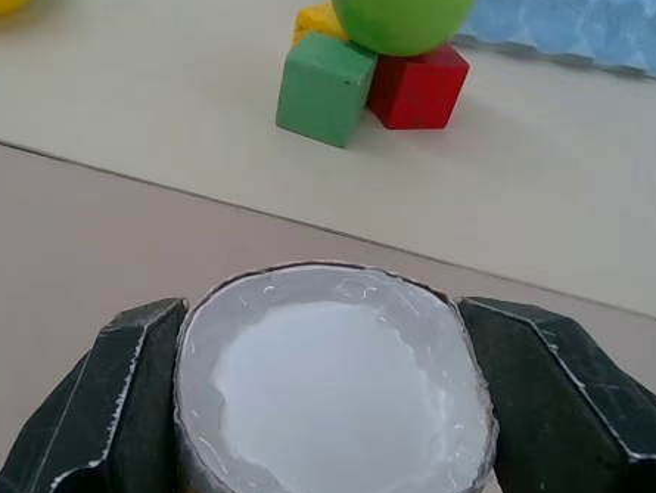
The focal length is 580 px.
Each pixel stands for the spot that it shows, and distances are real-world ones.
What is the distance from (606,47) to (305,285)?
49.3 centimetres

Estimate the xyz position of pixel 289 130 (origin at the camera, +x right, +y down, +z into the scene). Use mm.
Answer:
(-23, -67, 344)

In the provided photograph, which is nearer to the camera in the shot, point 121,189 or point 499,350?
point 499,350

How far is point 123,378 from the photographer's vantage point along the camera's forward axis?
6.6 centimetres

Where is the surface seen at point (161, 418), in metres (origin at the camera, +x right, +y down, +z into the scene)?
(-0.023, 0.023, 0.076)

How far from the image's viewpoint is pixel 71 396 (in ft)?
0.209

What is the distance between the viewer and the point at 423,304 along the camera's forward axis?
0.322 ft

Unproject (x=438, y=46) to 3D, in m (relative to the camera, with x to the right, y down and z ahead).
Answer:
(0.062, -0.113, 0.344)

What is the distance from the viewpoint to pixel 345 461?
0.078 m

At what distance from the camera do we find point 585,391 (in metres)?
0.066

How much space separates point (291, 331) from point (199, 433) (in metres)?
0.024

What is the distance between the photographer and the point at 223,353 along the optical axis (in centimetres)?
8.8

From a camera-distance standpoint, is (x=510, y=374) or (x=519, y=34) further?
(x=519, y=34)

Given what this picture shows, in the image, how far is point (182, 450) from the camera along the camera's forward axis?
0.076 metres

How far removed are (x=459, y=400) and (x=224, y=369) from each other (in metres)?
0.035

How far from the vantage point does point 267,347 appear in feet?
0.299

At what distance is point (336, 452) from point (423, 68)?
0.283 m

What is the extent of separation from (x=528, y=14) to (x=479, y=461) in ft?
1.571

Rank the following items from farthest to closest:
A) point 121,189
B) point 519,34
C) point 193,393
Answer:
1. point 519,34
2. point 121,189
3. point 193,393

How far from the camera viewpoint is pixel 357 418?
3.30 inches

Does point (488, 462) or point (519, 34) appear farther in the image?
point (519, 34)

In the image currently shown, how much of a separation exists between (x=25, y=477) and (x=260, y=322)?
0.044 metres

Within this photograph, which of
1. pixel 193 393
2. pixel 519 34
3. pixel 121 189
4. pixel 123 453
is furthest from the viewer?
pixel 519 34
